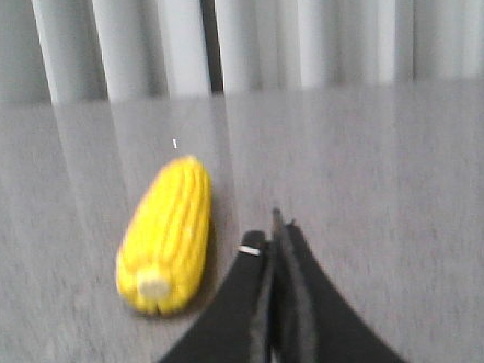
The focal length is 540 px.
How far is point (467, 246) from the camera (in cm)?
36.2
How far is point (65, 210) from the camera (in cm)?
46.3
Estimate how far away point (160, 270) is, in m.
0.304
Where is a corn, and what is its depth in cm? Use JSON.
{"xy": [164, 244], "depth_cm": 31.4}
